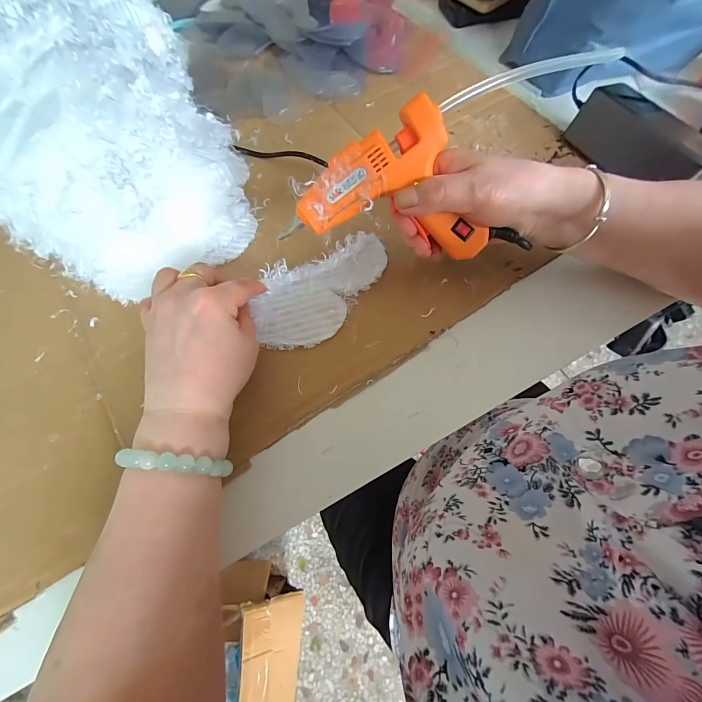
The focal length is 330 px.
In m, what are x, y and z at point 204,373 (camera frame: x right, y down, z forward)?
(-0.091, 0.014, 0.205)

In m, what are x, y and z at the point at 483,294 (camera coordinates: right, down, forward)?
(0.121, -0.052, 0.302)

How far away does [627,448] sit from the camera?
186 mm

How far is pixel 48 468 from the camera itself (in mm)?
250

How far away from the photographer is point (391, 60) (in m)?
0.42

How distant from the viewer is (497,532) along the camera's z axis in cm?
16.9

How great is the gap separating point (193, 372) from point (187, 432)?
0.04 metres

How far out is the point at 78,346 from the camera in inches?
11.41

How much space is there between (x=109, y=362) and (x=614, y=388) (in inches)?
15.00

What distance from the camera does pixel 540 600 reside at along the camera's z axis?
133mm

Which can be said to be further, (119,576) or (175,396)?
(175,396)

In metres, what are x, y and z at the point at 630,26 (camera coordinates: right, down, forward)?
(0.289, -0.335, 0.341)

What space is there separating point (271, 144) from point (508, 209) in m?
0.29

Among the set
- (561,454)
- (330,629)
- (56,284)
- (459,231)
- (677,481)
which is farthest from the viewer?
(330,629)

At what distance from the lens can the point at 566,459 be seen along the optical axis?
0.638 ft

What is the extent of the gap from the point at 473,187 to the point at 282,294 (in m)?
0.17

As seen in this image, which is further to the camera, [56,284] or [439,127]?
[56,284]

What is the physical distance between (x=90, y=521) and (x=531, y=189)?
0.39 meters

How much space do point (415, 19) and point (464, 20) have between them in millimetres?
70

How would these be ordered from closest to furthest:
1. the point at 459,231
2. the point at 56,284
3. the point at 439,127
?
1. the point at 439,127
2. the point at 459,231
3. the point at 56,284

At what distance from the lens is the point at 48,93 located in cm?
24.3

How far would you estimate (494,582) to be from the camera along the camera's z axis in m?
0.14

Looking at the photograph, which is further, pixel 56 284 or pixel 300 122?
pixel 300 122
